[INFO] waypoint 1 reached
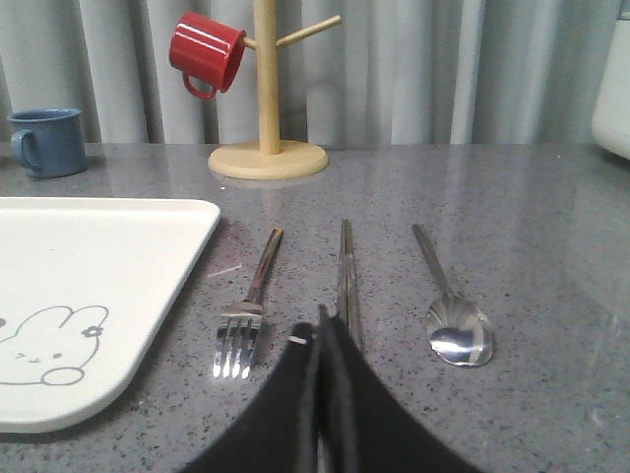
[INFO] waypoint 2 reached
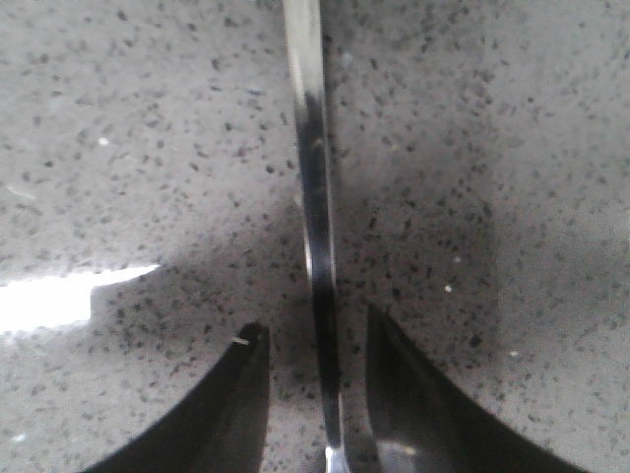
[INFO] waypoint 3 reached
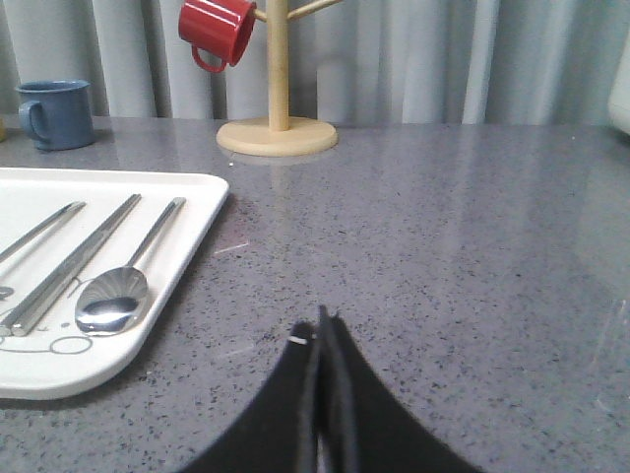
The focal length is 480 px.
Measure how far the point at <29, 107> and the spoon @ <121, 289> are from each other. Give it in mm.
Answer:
349 mm
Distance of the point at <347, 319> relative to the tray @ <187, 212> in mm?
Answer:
186 mm
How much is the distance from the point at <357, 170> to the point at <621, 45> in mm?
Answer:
414 mm
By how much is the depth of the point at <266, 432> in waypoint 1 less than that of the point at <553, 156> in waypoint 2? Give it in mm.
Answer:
63 mm
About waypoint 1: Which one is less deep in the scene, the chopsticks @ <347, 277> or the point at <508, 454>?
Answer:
The point at <508, 454>
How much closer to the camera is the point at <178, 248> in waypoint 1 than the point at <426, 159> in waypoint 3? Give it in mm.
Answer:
160 mm
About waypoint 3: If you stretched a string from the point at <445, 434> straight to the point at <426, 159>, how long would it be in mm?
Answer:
381 mm
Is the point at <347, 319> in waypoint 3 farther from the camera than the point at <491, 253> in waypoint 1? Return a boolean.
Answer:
False
